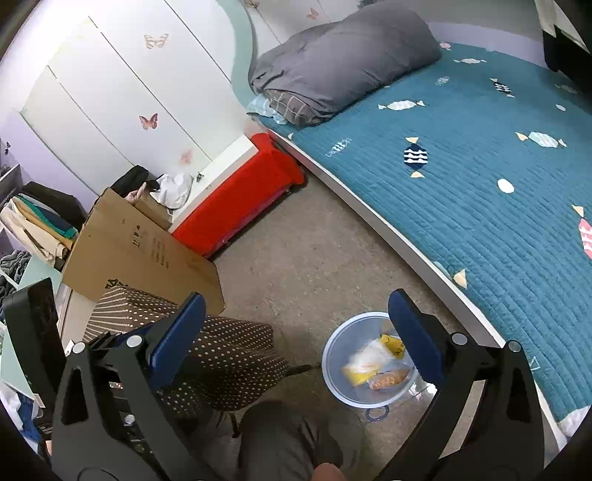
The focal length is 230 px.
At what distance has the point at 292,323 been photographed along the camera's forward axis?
2.957 feet

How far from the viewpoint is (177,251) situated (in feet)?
3.584

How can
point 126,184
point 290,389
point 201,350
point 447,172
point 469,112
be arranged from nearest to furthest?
point 201,350, point 447,172, point 469,112, point 290,389, point 126,184

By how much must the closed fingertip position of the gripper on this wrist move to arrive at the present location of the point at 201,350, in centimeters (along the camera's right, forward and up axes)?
(-14.2, 15.1, -14.3)

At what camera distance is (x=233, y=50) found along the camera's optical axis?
99.8 centimetres

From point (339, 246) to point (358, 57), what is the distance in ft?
2.650

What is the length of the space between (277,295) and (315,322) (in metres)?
0.246

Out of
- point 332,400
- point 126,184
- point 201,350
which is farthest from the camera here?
point 126,184

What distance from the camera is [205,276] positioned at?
1.177 m

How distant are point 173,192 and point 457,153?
51.93 inches

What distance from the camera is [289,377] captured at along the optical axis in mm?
768

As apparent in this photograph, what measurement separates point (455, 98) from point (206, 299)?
1364 mm

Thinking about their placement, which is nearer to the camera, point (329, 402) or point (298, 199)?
point (329, 402)

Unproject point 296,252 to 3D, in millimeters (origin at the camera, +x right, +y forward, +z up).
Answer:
(-4, 1110, -116)

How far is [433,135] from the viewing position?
1.662 feet

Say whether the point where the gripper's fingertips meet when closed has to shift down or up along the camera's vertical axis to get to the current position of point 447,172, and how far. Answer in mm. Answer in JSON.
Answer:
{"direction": "up", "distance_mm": 165}

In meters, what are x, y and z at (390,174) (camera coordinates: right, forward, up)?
(0.227, 0.515, 0.131)

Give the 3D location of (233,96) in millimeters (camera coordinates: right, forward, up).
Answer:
(-388, 1180, 803)

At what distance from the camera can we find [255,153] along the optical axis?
1.136m

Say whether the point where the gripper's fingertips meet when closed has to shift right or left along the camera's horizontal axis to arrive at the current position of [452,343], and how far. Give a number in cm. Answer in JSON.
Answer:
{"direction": "right", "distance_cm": 5.7}

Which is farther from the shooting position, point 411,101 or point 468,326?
point 411,101

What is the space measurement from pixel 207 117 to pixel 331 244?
1.044 meters

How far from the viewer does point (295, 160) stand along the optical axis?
1243 millimetres

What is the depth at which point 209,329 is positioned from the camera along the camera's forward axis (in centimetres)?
35.7

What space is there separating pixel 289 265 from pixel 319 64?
890 mm

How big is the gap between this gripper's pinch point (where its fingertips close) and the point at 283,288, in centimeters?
93.3

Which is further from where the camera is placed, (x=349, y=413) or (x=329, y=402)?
(x=329, y=402)
